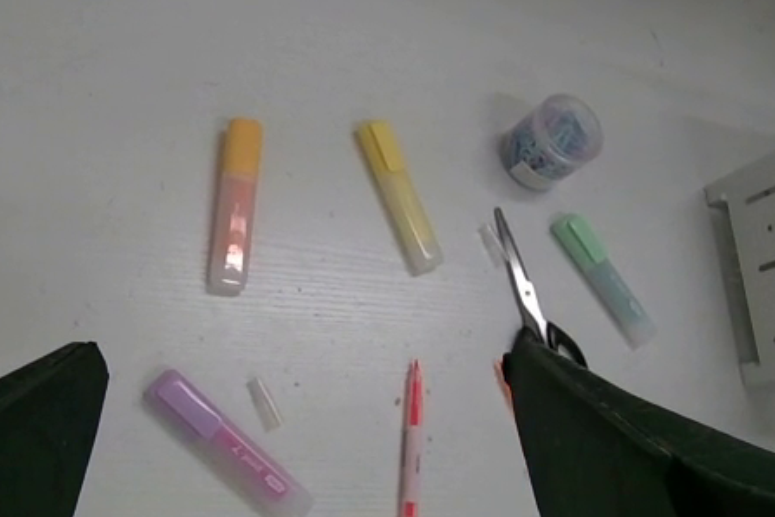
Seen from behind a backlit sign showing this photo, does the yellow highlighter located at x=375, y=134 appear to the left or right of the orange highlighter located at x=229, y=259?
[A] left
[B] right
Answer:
A
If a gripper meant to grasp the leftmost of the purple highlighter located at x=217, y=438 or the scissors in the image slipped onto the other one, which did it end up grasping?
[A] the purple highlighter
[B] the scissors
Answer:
B
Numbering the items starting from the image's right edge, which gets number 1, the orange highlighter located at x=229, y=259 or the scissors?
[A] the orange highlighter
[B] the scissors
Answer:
B
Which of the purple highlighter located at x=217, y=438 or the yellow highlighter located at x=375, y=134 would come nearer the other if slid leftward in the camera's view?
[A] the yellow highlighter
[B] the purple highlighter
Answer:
A
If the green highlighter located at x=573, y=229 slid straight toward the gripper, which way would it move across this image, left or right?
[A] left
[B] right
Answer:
A
